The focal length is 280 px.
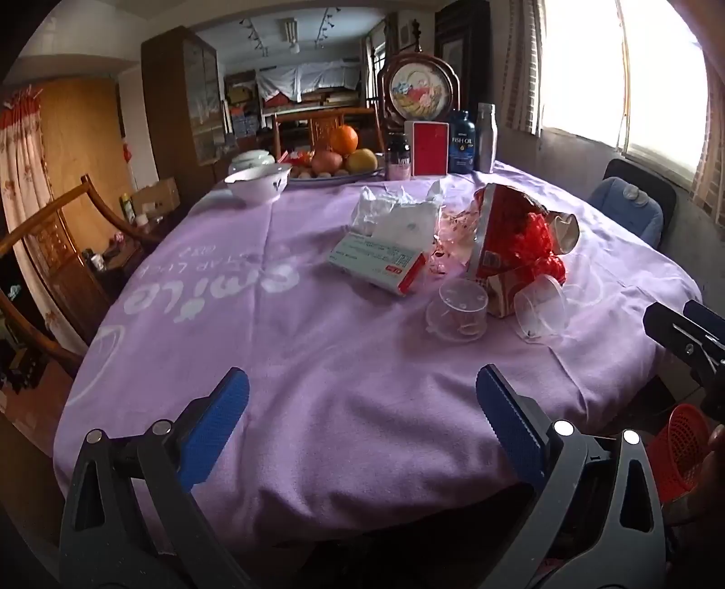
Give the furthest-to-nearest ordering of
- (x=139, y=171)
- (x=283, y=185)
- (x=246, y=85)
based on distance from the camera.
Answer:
(x=246, y=85), (x=139, y=171), (x=283, y=185)

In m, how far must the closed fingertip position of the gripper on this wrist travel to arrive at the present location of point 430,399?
0.07

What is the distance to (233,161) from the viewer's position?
662mm

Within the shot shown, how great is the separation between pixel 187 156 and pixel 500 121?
2.33 metres

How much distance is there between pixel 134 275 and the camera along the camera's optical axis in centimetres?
31.9

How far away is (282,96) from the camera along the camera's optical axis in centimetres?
392.8

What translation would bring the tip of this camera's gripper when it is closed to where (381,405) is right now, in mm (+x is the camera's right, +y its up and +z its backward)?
(12, -38, -37)

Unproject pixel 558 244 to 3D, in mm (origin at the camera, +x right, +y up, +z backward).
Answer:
(208, 49, -241)

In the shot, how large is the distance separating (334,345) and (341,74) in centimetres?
535.5

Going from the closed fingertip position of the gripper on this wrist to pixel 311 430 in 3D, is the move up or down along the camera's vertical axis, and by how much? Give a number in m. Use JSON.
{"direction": "down", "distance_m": 0.051}

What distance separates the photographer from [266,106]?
397.5 centimetres

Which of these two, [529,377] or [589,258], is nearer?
[529,377]

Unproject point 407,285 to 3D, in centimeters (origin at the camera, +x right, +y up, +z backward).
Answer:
(4.1, 0.5, -26.0)

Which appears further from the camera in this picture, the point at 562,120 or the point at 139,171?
the point at 139,171

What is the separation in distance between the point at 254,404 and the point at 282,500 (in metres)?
0.07

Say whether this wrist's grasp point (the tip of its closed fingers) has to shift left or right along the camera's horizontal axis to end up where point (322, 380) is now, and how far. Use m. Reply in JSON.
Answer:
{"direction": "left", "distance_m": 0.028}

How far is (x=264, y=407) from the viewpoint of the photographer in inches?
6.66

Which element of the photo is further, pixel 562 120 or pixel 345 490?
pixel 562 120

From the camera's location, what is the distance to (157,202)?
1.72 metres

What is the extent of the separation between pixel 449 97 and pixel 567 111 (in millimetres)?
950

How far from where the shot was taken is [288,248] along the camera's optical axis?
361 millimetres

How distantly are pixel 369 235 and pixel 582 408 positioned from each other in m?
0.30

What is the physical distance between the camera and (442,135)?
0.60m

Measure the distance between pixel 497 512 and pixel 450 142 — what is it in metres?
0.76

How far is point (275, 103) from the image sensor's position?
3.97 meters

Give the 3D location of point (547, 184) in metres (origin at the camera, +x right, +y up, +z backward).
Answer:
(0.498, 0.286, -0.597)

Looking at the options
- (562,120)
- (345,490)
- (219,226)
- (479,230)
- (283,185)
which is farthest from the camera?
(562,120)
